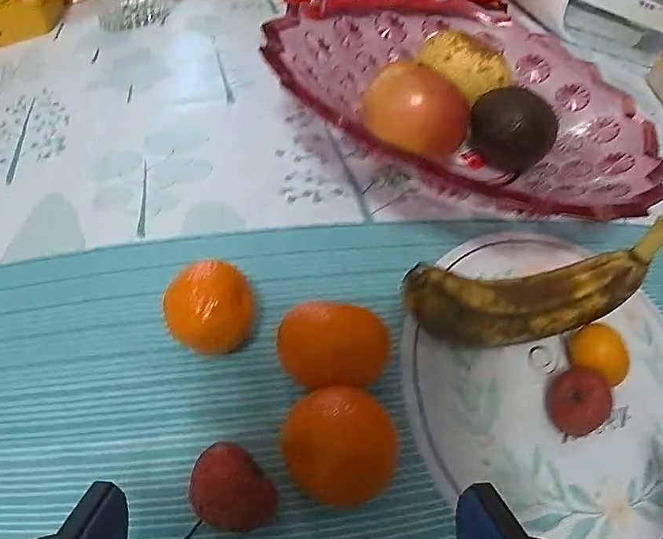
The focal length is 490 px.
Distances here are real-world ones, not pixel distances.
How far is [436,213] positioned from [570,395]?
137 mm

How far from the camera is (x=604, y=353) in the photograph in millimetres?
213

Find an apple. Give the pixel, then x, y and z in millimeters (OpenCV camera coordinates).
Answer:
(414, 108), at (48, -94, 267)

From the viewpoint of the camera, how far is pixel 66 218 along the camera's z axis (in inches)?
10.23

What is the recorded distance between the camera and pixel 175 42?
16.13 inches

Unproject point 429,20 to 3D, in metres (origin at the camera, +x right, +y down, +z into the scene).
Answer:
(0.087, -0.218, 0.377)

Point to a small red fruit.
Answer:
(232, 487)

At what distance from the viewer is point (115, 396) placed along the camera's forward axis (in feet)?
0.644

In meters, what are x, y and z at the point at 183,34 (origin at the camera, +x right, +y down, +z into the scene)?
(-0.136, -0.236, 0.422)

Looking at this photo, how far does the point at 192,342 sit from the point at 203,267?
3.2cm

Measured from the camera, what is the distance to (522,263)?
27.7cm

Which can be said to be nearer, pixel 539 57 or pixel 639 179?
pixel 639 179

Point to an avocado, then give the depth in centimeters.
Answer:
(513,127), 29.2 centimeters

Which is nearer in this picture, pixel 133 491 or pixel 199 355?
pixel 133 491

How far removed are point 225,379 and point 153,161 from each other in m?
0.163

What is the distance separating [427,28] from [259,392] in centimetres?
33.6

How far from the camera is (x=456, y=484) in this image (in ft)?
0.627

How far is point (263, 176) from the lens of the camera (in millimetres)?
295

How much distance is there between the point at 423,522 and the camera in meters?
0.179

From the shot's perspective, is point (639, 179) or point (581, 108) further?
point (581, 108)

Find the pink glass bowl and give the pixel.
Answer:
(590, 173)
